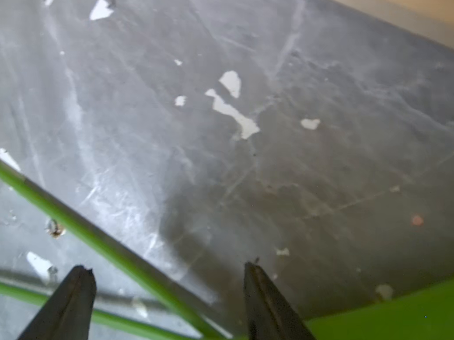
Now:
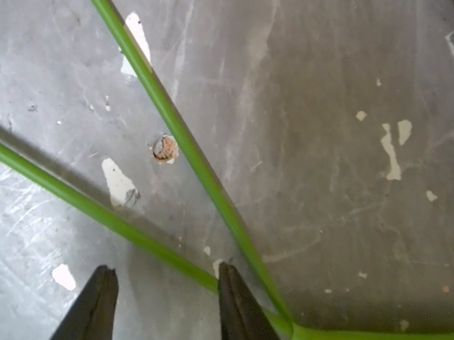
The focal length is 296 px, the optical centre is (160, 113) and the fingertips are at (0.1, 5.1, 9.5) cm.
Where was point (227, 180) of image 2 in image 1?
[106, 225]
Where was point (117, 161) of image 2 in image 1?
[34, 251]
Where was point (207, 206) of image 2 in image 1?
[102, 255]
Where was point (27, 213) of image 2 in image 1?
[6, 314]
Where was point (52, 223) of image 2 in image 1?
[21, 316]
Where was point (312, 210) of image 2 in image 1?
[187, 211]
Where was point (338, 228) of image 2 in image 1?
[223, 215]
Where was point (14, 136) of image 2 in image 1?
out of view
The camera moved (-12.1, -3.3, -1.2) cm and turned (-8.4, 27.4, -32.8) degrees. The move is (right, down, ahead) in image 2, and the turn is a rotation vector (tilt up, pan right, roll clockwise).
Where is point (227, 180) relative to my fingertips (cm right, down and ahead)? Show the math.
Same point in image 1: (106, 225)
Lens distortion: small
Without the rotation = (106, 225) rotated by (8.4, -27.4, 32.8) degrees = (-114, 99)
Parallax in x = -114 - 227 = -341 px
Pixels from centre = -114 - 160 = -274 px
Depth = (focal length × move right - pixels from centre × move ahead) / parallax = (296 × (-12.1) - (-274) × (-1.2)) / (-341) = (-3581.6 - 328.8) / (-341) = -3910.4 / (-341) = 11.5 cm
Right of the camera ≈ 2.6 cm
Down from the camera ≈ 2.4 cm
Offset = (right, down, depth) - fingertips = (2.6, 2.4, 11.5) - (0.1, 5.1, 9.5) = (2.5, -2.7, 2.0) cm
Would closing now pinch that exact spot? no
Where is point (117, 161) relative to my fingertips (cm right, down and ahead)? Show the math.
Same point in image 1: (34, 251)
Lens distortion: small
Without the rotation = (34, 251) rotated by (8.4, -27.4, 32.8) degrees = (-259, 78)
Parallax in x = -259 - 117 = -376 px
Pixels from centre = -259 - 160 = -419 px
Depth = (focal length × move right - pixels from centre × move ahead) / parallax = (296 × (-12.1) - (-419) × (-1.2)) / (-376) = (-3581.6 - 502.8) / (-376) = -4084.4 / (-376) = 10.9 cm
Right of the camera ≈ -1.6 cm
Down from the camera ≈ 1.6 cm
Offset = (right, down, depth) - fingertips = (-1.6, 1.6, 10.9) - (0.1, 5.1, 9.5) = (-1.7, -3.5, 1.4) cm
Would closing now pinch that exact spot? no
